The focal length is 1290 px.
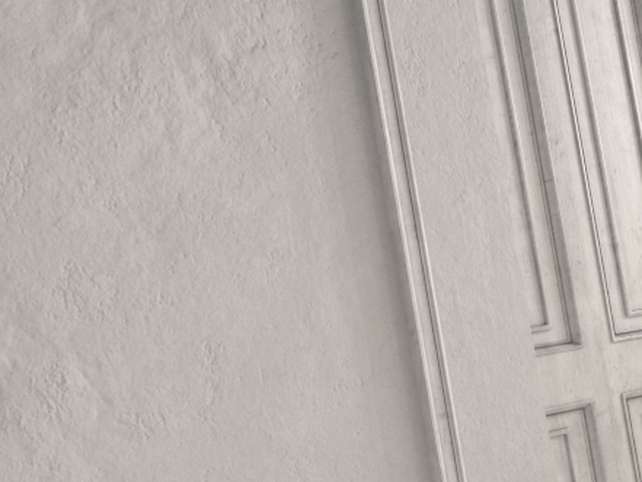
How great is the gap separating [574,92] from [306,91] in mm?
944

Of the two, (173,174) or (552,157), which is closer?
(173,174)

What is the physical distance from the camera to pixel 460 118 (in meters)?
3.69

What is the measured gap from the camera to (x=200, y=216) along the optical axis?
329 cm

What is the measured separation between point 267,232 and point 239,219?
8 centimetres

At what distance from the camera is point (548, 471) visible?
3623 millimetres

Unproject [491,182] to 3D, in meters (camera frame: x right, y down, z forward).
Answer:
(0.49, -0.17, 3.70)

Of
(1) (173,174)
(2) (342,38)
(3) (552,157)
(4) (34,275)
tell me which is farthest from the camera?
(3) (552,157)

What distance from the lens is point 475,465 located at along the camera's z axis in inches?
139

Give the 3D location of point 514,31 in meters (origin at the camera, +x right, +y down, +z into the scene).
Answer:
(0.58, -0.63, 3.88)

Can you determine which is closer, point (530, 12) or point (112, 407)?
point (112, 407)

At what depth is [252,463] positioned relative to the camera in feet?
10.6

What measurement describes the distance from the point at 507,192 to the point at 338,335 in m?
0.74

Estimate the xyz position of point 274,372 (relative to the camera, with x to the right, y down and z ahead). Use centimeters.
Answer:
(-12, 33, 330)

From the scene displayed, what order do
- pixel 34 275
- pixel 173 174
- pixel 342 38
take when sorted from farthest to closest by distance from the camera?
pixel 342 38
pixel 173 174
pixel 34 275

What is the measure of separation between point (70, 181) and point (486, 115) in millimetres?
1236

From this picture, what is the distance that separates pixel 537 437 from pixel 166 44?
1.48 meters

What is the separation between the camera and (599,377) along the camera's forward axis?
3.78m

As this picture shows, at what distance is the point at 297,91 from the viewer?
3.47m

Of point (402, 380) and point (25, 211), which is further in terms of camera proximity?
point (402, 380)

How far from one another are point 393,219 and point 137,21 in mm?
832

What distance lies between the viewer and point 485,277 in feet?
11.9

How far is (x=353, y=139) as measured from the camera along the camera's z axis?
3523 mm
